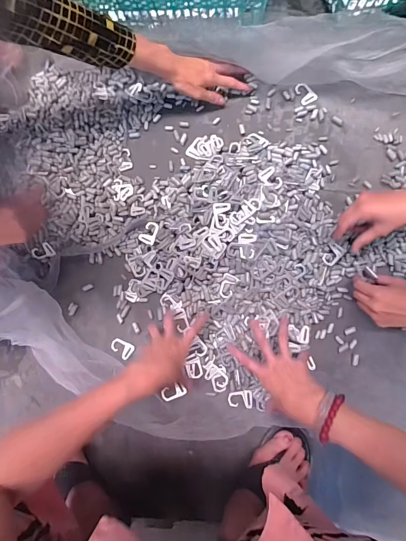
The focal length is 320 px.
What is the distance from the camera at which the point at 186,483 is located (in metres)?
0.548

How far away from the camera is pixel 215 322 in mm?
572

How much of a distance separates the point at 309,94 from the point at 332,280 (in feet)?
1.149

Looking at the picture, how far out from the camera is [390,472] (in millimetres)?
349

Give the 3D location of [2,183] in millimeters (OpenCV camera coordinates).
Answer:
(-384, -166, 616)

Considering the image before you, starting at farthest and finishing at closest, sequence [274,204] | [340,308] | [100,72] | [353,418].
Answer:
1. [100,72]
2. [340,308]
3. [274,204]
4. [353,418]

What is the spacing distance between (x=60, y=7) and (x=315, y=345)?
634 mm

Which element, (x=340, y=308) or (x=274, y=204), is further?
(x=340, y=308)

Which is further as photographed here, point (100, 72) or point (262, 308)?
point (100, 72)

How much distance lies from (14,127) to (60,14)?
10.52 inches

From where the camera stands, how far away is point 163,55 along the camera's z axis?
0.537 meters

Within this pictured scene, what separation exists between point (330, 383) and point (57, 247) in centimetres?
56.2

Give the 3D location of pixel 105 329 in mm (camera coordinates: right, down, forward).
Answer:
(-185, 112, 612)

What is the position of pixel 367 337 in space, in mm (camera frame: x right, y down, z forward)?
(283, 115, 554)

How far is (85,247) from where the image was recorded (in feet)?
2.016

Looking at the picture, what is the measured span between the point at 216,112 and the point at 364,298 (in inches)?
17.09

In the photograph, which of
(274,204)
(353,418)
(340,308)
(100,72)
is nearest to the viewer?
(353,418)

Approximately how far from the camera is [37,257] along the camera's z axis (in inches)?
24.52

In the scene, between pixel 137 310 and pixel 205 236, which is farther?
pixel 137 310

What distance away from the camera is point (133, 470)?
0.579 m

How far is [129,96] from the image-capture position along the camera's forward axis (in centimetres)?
63.4

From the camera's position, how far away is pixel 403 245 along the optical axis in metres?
0.553

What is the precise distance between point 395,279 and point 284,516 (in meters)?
0.399
